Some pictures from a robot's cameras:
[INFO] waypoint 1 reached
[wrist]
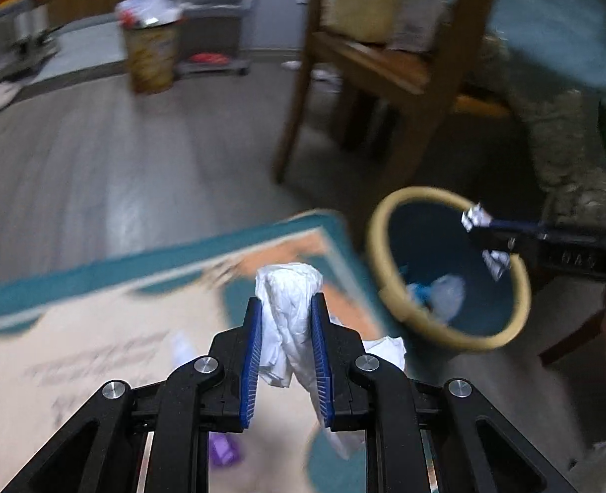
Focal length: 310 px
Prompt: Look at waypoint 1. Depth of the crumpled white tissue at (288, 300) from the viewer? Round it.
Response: 0.13 m

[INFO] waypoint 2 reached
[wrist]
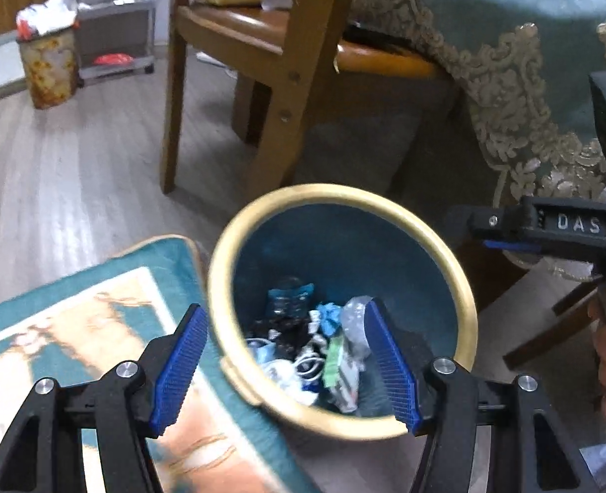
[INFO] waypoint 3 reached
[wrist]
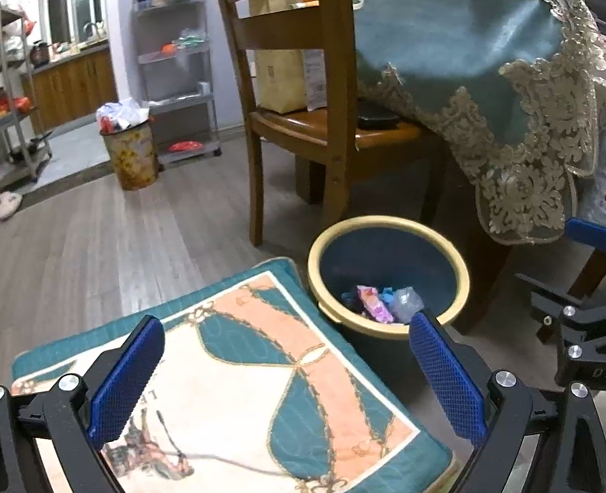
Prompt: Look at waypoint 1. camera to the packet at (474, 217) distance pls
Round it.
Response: 0.21 m

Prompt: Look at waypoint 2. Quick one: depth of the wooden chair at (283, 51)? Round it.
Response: 0.23 m

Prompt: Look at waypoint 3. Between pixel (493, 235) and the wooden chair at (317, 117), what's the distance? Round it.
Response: 0.42 m

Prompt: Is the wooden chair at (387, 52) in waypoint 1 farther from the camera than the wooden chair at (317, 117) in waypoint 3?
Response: no

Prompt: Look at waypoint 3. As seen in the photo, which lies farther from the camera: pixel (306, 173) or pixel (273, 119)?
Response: pixel (306, 173)

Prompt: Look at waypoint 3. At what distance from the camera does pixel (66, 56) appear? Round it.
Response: 1.93 m

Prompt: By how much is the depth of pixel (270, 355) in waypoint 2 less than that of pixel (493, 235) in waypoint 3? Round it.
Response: 0.12 m

